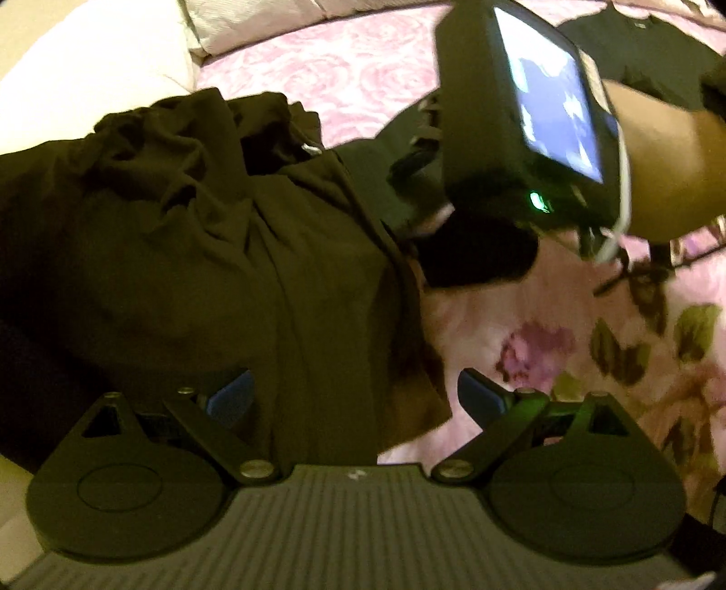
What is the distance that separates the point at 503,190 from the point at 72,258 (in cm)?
23.2

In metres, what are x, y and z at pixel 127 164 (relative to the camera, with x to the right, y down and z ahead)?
(-0.157, -0.086, 0.178)

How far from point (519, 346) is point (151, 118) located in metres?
0.315

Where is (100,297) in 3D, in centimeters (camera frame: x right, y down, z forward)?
(-15.4, 0.3, 15.9)

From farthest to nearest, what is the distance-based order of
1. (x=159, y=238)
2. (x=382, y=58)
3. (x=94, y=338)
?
(x=382, y=58) > (x=159, y=238) > (x=94, y=338)

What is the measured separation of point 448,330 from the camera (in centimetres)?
23.8

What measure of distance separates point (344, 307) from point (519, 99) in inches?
6.29

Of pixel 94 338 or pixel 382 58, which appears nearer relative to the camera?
pixel 94 338

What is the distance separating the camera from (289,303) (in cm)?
20.4

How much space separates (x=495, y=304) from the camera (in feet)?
0.776

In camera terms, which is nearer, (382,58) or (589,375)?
(589,375)

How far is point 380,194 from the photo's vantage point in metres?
0.273

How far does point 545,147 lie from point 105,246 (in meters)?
0.235

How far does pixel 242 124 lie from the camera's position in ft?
0.737

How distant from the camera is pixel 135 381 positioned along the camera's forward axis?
15.9 centimetres

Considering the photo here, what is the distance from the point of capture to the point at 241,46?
1.544ft

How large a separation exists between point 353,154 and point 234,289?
16.8cm

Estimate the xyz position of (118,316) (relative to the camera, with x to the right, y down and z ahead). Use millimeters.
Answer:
(-140, 14, 161)

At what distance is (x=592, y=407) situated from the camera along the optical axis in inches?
2.98

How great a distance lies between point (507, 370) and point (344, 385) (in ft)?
0.374

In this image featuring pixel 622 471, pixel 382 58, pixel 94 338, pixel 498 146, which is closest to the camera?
pixel 622 471

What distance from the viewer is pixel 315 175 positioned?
265 mm

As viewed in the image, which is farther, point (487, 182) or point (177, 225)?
point (177, 225)
